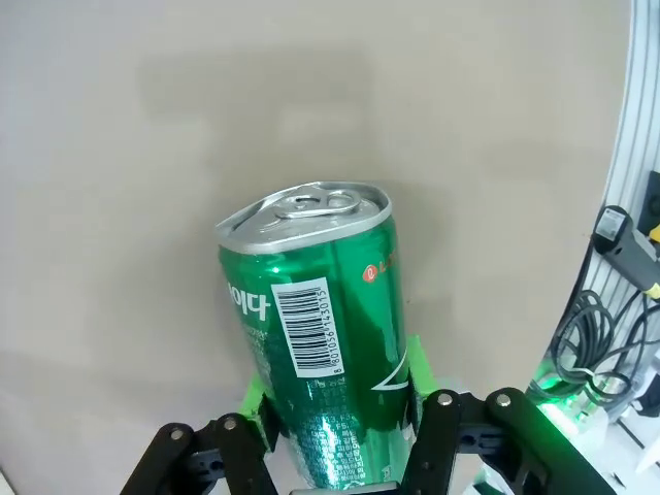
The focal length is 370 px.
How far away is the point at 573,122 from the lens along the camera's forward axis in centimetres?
14.9

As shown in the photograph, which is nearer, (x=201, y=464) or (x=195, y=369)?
(x=201, y=464)

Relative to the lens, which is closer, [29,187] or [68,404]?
[29,187]

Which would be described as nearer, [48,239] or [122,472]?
[48,239]

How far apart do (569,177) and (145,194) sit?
190mm

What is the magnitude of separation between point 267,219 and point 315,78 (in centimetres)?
5.3

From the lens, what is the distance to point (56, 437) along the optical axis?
13.2 centimetres

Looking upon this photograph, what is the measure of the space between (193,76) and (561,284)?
0.200 m

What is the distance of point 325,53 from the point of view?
0.113 metres

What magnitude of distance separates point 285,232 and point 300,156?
0.141 feet

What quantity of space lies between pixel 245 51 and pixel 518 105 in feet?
0.373

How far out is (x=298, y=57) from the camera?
111 millimetres

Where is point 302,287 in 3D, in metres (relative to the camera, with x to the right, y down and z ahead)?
(-0.005, 0.008, 0.090)

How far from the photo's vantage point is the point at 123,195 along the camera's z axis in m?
0.111

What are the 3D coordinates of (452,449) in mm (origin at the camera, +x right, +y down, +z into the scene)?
(33, 49, 83)

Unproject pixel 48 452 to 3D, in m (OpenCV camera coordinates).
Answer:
(-0.139, 0.100, 0.133)

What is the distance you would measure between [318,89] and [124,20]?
70 millimetres

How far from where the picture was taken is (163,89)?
103 millimetres

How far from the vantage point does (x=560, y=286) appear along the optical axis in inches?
6.99

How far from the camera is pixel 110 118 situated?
0.332 feet

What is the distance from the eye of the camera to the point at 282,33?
4.22 inches
